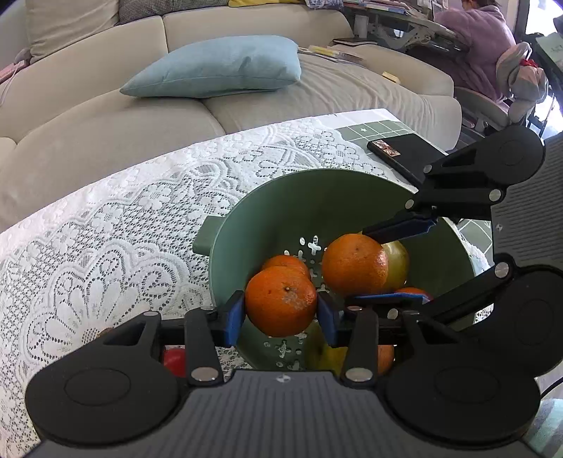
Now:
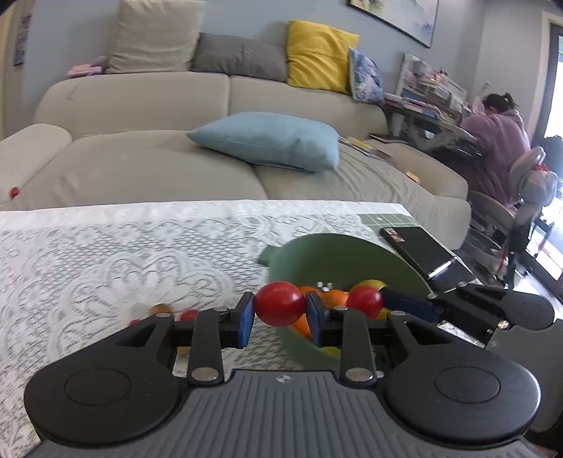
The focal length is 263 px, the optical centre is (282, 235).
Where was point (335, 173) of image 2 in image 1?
[300, 85]
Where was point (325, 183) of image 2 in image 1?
[290, 98]
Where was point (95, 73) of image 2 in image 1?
[20, 68]
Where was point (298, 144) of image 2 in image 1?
[248, 63]
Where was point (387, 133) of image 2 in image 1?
[353, 36]
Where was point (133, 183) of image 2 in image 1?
[69, 168]
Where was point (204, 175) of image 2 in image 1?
[145, 129]
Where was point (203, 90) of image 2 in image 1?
[136, 38]
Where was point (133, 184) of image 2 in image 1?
[70, 169]
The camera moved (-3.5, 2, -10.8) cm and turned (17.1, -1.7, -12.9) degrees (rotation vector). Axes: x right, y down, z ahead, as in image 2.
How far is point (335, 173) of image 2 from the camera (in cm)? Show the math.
In image 1: (300, 85)
Lens distortion: too large to triangulate
Depth ≈ 80.2 cm
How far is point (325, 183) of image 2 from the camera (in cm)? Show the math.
In image 1: (290, 98)
Lens distortion: too large to triangulate
Depth ≈ 73.8 cm
